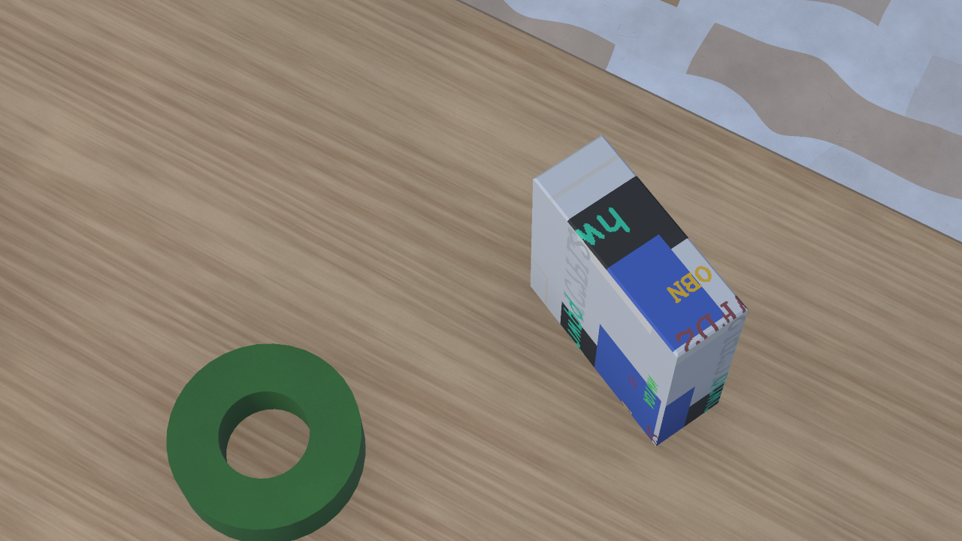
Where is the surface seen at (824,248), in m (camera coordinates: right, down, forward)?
(0.129, -0.008, 0.653)

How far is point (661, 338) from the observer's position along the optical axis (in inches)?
21.40

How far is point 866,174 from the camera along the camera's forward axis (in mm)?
1341

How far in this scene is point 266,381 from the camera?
2.015ft

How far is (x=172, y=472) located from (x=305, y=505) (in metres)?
0.05

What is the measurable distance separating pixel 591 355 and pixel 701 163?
9.4cm

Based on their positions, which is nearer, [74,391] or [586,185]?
[586,185]

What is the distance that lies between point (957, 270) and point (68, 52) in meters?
0.36

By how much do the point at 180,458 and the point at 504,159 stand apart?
17.0cm

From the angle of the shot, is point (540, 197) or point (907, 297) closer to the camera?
point (540, 197)

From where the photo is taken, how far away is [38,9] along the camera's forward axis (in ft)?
2.30

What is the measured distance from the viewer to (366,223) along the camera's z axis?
66.0 centimetres

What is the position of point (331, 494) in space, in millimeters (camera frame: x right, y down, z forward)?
(-52, 77, 597)

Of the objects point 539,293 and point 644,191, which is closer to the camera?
point 644,191

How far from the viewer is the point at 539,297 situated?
64.6 cm

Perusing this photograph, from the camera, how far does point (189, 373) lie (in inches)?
25.06

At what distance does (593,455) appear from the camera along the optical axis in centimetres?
62.1

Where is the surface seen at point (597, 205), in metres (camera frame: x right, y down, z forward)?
(0.038, -0.021, 0.562)

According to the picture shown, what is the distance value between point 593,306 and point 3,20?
0.28m

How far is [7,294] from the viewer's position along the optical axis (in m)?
0.65

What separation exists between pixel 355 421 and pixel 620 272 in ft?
0.38
